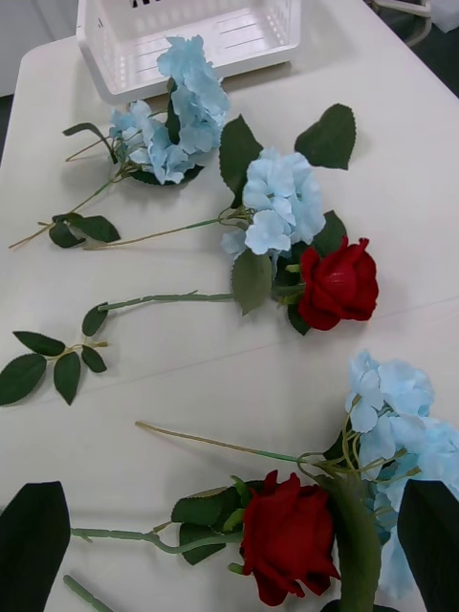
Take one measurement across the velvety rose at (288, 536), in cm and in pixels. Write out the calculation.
Physical size ≈ 6.1 cm
Opposite edges: (242, 542), (333, 532)
Size in pixels = √((333 - 242)² + (542 - 532)²) = 92 px
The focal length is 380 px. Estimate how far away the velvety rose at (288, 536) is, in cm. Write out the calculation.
Distance from the camera = focal length · physical size / size in pixels = 380 · 6.1 / 92 = 25.2 cm
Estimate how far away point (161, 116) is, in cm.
64.6
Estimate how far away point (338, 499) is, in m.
0.265
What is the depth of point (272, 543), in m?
0.249
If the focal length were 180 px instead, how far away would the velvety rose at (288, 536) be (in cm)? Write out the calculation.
Distance from the camera = focal length · physical size / size in pixels = 180 · 6.1 / 92 = 11.9 cm
